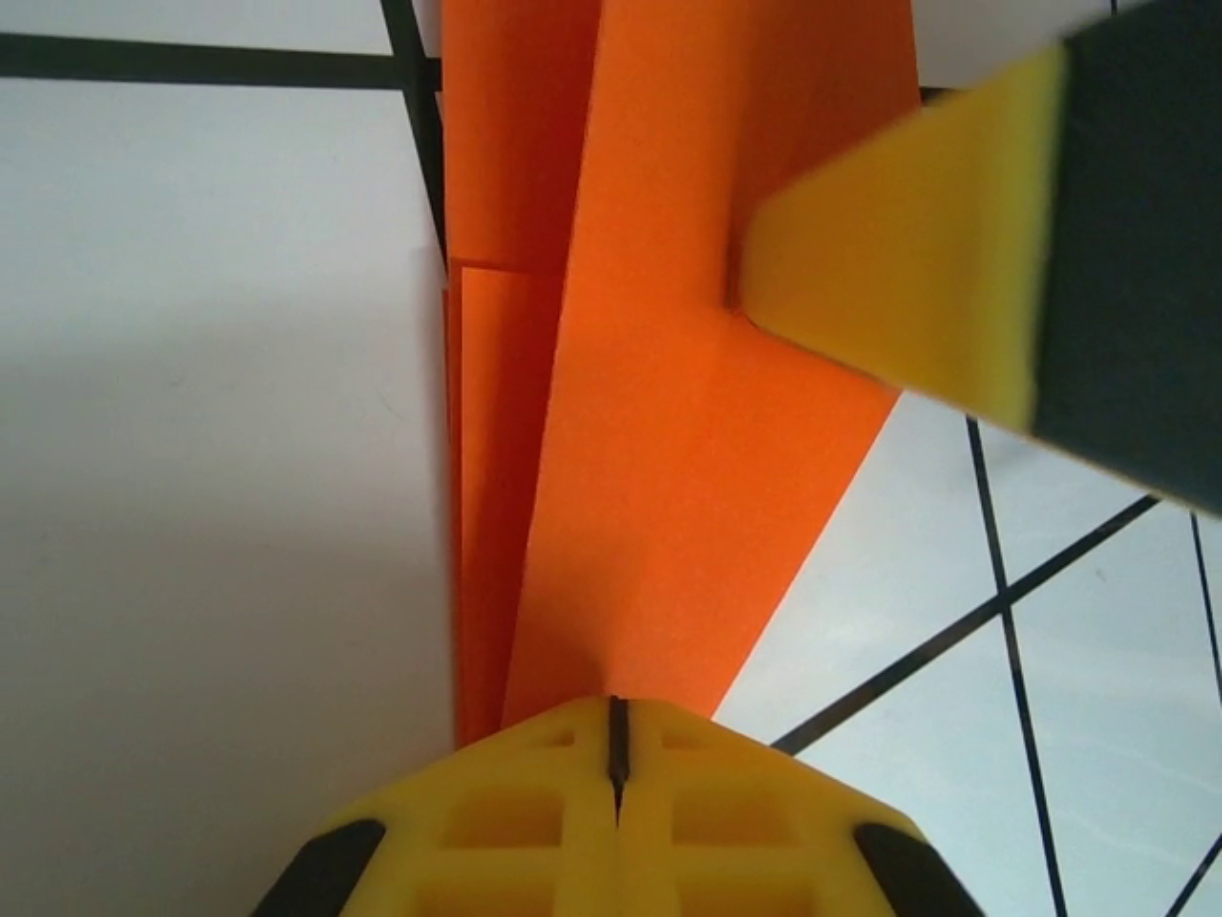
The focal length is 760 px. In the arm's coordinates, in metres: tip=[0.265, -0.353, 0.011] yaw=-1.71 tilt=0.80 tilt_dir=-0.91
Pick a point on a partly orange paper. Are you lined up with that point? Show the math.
Partly orange paper: pixel (707, 447)
Going straight down, the gripper lands at: (598, 730)
Error right in the picture ≈ 0.012 m
Error up in the picture ≈ 0.036 m
Picture right, in the arm's axes = (cos(yaw), sin(yaw)) = (cos(-1.71), sin(-1.71)) = (-0.139, -0.990)
Picture up, in the arm's axes = (-sin(yaw), cos(yaw)) = (0.990, -0.139)
Move = error right × picture right + error up × picture up = 0.012 × (-0.139, -0.990) + 0.036 × (0.990, -0.139) = (0.034, -0.017) m
Target = tip + move = (0.265, -0.353) + (0.034, -0.017) = (0.299, -0.370) m
Length of the move = √(0.034² + (-0.017)²) = 0.038 m
Lined up (within 0.02 m)? 0.038 ≥ 0.02, so no
